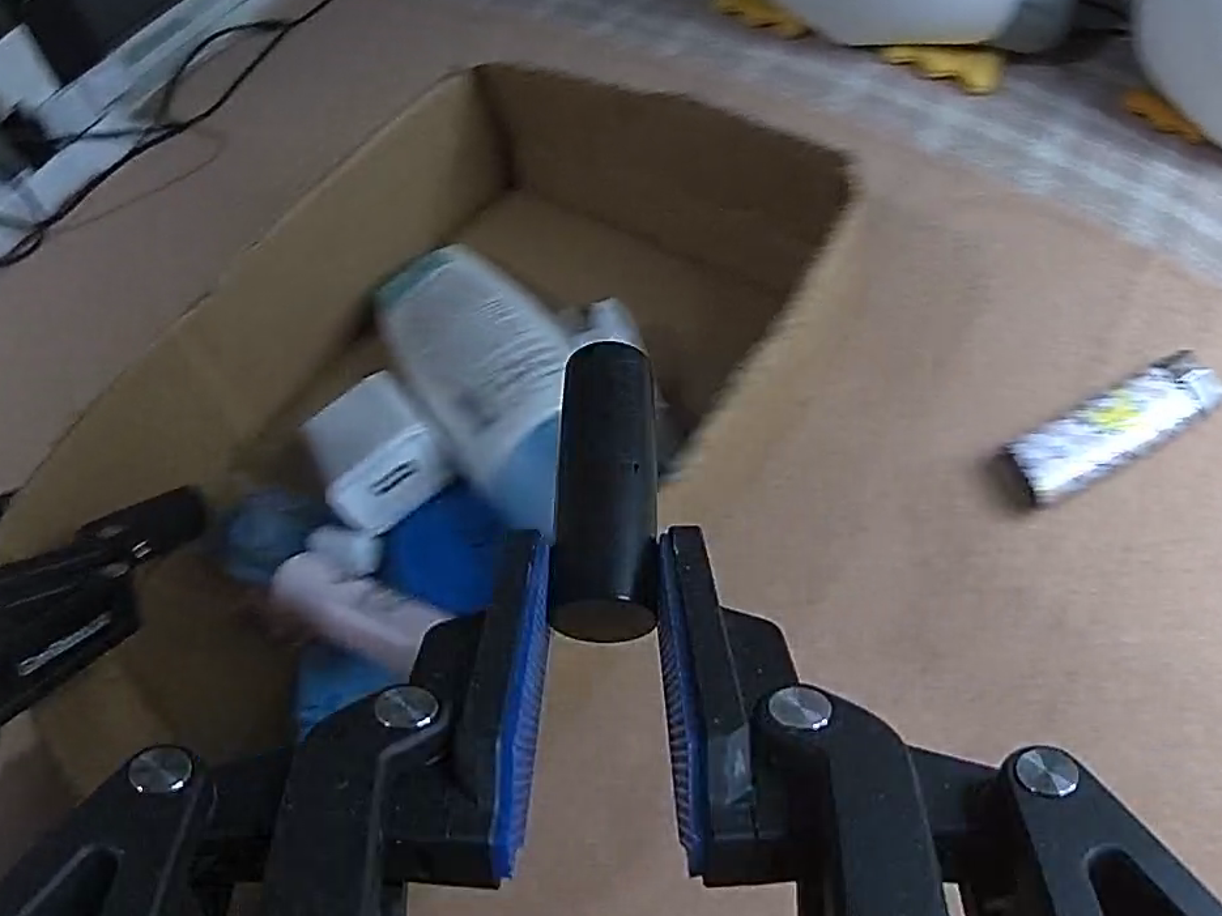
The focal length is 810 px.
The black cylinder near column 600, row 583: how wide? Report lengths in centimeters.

1.6 cm

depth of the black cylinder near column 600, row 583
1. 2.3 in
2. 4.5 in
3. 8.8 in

2.

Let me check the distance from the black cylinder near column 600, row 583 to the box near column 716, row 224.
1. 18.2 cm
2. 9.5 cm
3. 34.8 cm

1.

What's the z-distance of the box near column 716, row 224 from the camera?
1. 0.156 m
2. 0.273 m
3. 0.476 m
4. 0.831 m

2.

